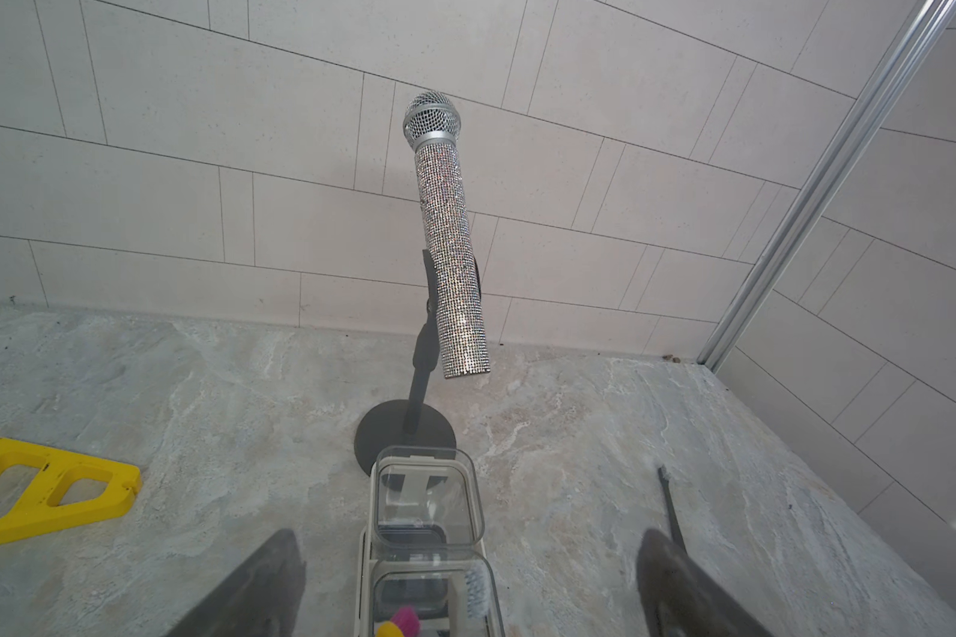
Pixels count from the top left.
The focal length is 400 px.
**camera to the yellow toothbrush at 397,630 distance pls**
Approx. 14.8 cm.

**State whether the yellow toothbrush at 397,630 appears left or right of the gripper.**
Left.

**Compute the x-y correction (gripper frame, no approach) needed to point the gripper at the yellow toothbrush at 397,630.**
Left 2.6 cm / down 7.7 cm.

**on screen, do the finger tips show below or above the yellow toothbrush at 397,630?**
Above.

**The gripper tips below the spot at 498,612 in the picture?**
No.

